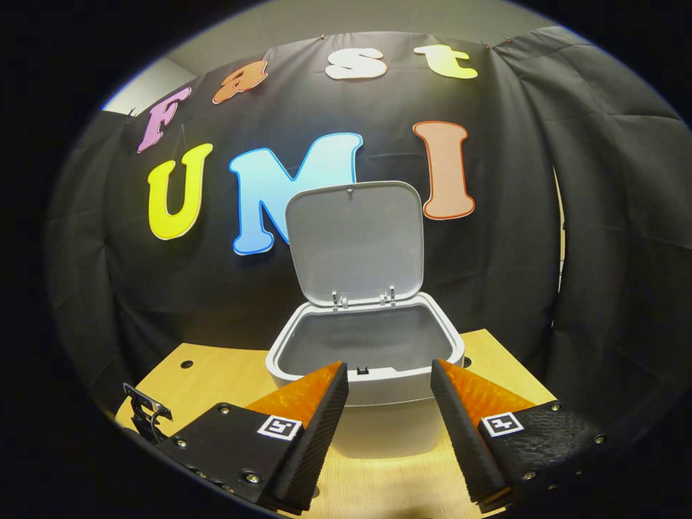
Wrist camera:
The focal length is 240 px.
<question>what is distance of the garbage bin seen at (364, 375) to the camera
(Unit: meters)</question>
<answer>0.174 m</answer>
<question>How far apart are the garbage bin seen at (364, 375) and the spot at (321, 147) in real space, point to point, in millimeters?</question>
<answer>528 mm</answer>
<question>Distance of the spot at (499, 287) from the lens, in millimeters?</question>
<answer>539 mm</answer>
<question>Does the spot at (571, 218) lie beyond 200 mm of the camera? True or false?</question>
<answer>true</answer>
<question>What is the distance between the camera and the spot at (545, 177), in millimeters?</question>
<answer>410 mm</answer>
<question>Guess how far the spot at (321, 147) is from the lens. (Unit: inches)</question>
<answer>19.4 in</answer>
